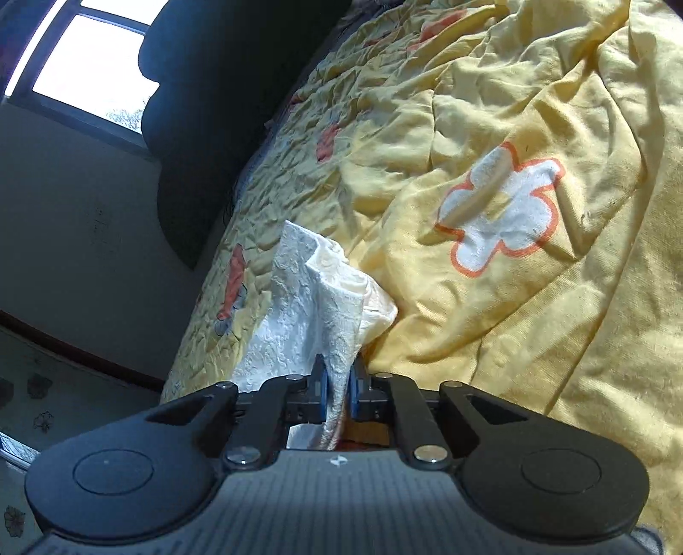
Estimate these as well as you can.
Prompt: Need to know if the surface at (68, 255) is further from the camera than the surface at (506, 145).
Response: yes

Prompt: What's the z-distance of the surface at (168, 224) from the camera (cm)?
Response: 130.5 cm

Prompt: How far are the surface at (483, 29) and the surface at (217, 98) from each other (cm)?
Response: 133.6 cm

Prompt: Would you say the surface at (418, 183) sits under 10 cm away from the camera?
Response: no

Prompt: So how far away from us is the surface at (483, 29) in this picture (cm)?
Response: 17.1 cm

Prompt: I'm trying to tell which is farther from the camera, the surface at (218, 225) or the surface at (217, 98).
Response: the surface at (218, 225)

